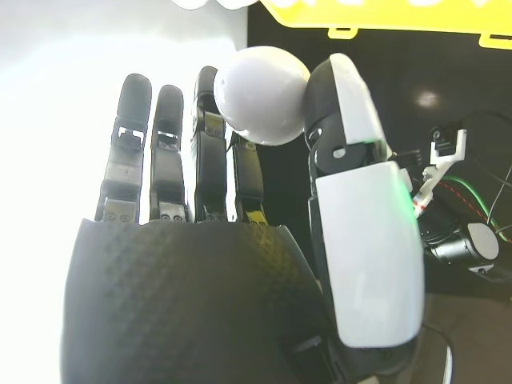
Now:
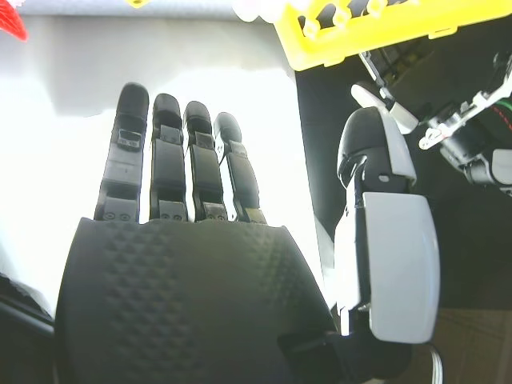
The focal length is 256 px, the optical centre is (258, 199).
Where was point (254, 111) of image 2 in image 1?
[189, 104]
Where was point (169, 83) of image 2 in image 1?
[38, 68]
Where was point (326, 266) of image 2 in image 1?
hidden
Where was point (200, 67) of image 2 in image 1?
[97, 37]
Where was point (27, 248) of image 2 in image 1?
out of view
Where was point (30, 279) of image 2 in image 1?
out of view
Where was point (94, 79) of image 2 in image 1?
out of view
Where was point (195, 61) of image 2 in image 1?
[87, 26]
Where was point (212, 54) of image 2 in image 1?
[118, 15]
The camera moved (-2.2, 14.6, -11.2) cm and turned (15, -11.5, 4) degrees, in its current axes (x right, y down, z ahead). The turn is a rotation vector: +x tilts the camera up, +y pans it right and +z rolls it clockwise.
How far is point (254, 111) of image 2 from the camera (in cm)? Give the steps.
In image 1: (189, 104)
Lens distortion: small
With the camera's turn undone = (189, 104) rotated by (-15, 11.5, -4) degrees = (241, 180)
Parallax in y = 180 - 111 = 69 px
Pixels from centre = 180 - 199 = -19 px
Depth = (focal length * move down - pixels from centre * move ahead) / parallax = (256 * 14.6 - (-19) * (-11.2)) / 69 = (3737.6 - 212.8) / 69 = 3524.8 / 69 = 51.1 cm
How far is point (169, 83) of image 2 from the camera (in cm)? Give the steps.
In image 1: (38, 68)
Lens distortion: too large to triangulate
Estimated depth ≈ 41.0 cm
